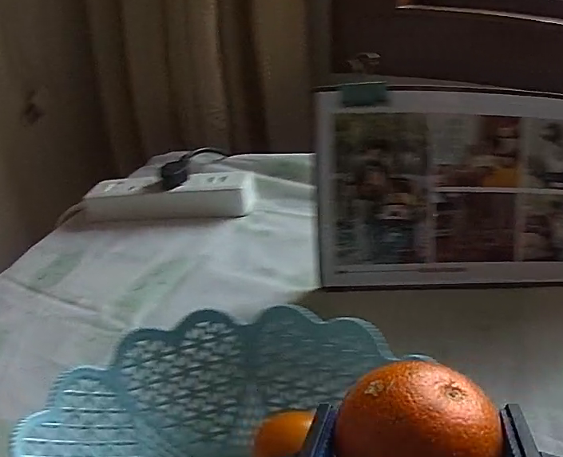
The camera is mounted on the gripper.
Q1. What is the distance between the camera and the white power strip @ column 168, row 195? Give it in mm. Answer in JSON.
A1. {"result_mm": 485}

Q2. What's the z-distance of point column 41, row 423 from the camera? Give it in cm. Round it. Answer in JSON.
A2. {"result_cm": 21}

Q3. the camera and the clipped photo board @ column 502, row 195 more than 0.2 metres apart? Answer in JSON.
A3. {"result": true}

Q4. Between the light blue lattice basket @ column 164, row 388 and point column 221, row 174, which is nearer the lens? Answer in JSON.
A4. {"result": "light blue lattice basket @ column 164, row 388"}

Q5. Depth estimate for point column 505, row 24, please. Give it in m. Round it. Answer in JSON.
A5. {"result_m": 0.63}

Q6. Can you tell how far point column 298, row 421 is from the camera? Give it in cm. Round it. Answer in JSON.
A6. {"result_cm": 21}

